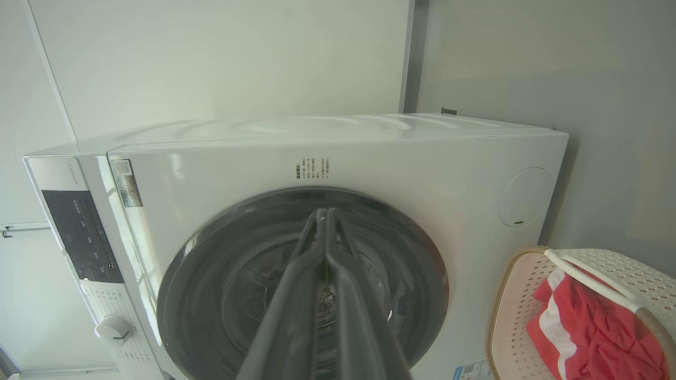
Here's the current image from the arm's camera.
Q: How far into the scene is the basket at 506,316, counting from the camera? Roughly is fine.
A: I'd estimate 46 cm.
Q: Please tell me the depth of the spot at 308,24 as seen from the camera. Roughly is fine.
A: Somewhere near 77 cm.
Q: More than 10 cm between the camera and the spot at 96,172?
A: yes
Q: How far away does the spot at 435,158 sit from the point where this was shot? Roughly is fine.
A: Depth: 39 cm.
Q: Looking at this photo, what's the depth of the spot at 146,277? Roughly is fine.
A: The camera is 41 cm from the spot at 146,277.
Q: Estimate depth: the spot at 585,175. Roughly is fine.
A: It's 42 cm away.
Q: Please report the distance between the lens and the spot at 566,30. Roughly is fine.
A: Looks like 43 cm.
